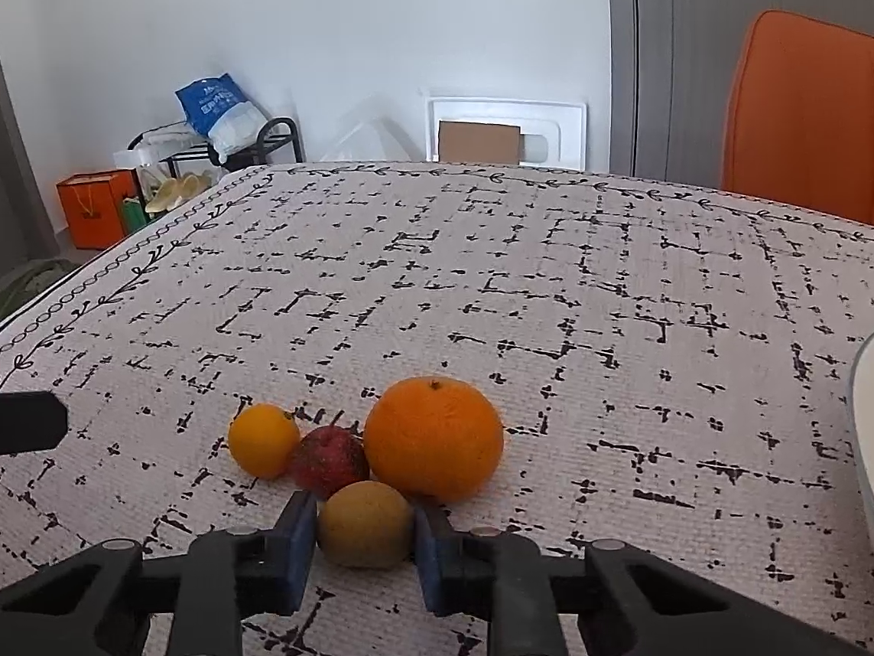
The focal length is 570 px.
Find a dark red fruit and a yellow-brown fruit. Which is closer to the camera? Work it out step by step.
Dark red fruit: at (328, 459), depth ≈ 17.4 cm
Yellow-brown fruit: at (366, 523), depth ≈ 12.6 cm
Comparison: 12.6 < 17.4
Closer: yellow-brown fruit
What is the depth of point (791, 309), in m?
0.229
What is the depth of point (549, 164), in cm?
150.7
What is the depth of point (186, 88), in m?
1.627
